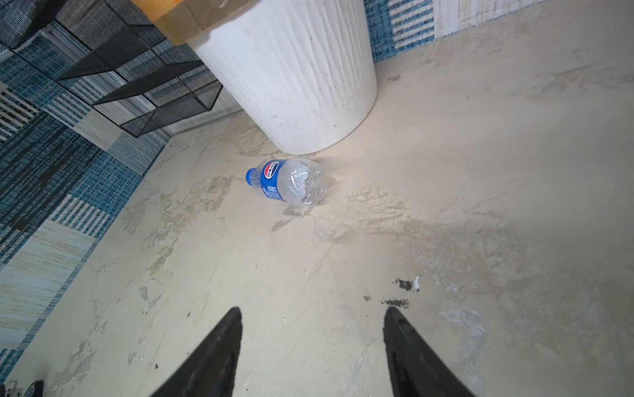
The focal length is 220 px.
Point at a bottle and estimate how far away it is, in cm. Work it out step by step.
Position in the image: (289, 181)
Edges: (281, 200), (291, 159)
Apparent size = sqrt((291 - 281)^2 + (200 - 159)^2) = 42 px
True size: about 5.2 cm
Depth = focal length * true size / apparent size = 220 * 5.2 / 42 = 27.2 cm
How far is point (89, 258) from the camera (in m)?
0.552
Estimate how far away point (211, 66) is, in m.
0.288
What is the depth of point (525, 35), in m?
0.309
